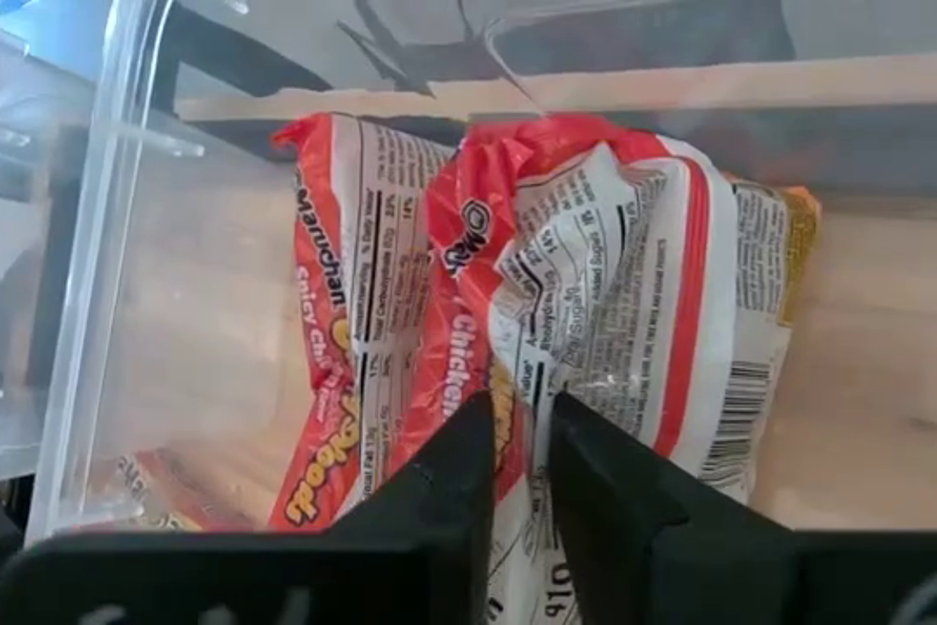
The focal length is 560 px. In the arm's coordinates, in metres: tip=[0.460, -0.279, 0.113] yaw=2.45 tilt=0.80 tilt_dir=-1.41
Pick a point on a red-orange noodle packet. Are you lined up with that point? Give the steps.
Red-orange noodle packet: pixel (616, 297)
Spot straight below the gripper: (526, 411)
Gap right in the image ~ 0.016 m
Gap up in the image ~ 0.021 m
Image right, in the arm's axes = (cos(yaw), sin(yaw)) = (cos(2.45), sin(2.45)) = (-0.770, 0.638)
Image up, in the arm's axes = (-sin(yaw), cos(yaw)) = (-0.638, -0.770)
Move = gap right * image right + gap up * image up = 0.016 * (-0.770, 0.638) + 0.021 * (-0.638, -0.770) = (-0.026, -0.006) m
Goal = tip + move = (0.460, -0.279) + (-0.026, -0.006) = (0.434, -0.285) m
Distance to move = sqrt((-0.026)**2 + (-0.006)**2) = 0.027 m
Lined up (within 0.02 m)? 0.027 >= 0.02, so no
